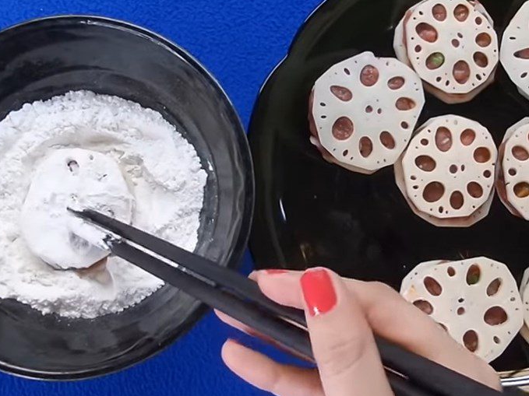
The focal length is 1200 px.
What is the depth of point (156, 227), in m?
0.520
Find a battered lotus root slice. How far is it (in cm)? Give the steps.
Position in the image: (365, 112)
Opposite edges: (329, 160), (400, 62)
Size in pixels = sqrt((400 - 329)^2 + (160 - 62)^2) = 121 px
Physical size: about 5.6 cm
Distance = focal length * physical size / size in pixels = 1200 * 5.6 / 121 = 55.5 cm
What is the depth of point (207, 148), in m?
0.521
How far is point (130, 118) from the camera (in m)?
0.525
